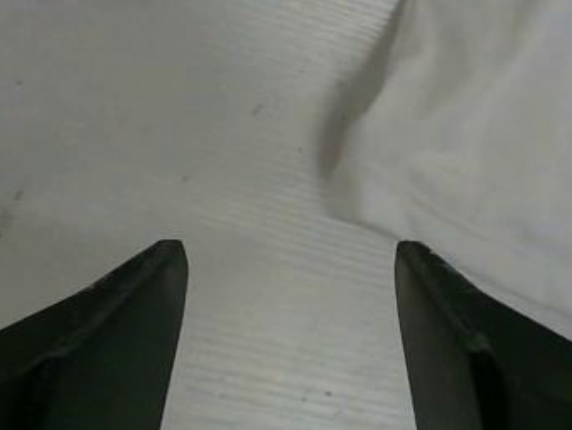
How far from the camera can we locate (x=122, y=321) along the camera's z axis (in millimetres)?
106

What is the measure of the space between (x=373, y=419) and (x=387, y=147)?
0.319 ft

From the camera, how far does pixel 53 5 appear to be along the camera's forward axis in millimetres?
188

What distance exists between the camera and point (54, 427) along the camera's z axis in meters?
0.08

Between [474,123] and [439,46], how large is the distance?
1.17 inches

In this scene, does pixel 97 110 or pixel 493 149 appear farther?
pixel 493 149

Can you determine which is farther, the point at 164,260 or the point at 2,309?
the point at 2,309

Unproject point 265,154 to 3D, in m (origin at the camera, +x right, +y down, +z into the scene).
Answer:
(-0.006, -0.019, 0.210)

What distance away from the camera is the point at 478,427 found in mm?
78

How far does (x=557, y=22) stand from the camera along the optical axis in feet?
0.73

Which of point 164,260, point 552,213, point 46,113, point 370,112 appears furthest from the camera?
point 552,213

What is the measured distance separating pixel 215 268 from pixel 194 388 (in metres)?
0.04

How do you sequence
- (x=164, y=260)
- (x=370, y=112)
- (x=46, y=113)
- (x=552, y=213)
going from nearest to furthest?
1. (x=164, y=260)
2. (x=46, y=113)
3. (x=370, y=112)
4. (x=552, y=213)

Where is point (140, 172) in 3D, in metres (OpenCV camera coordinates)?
(-0.044, -0.013, 0.203)

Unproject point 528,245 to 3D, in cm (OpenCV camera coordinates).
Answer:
(8.9, 1.1, 23.7)

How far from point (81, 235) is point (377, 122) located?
0.329 ft

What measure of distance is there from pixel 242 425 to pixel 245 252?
6.0 centimetres

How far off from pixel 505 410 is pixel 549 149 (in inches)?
7.29

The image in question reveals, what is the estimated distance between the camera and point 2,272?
0.654 feet

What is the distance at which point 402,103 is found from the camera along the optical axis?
0.22 metres

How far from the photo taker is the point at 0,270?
0.20 m

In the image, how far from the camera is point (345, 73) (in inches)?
8.28
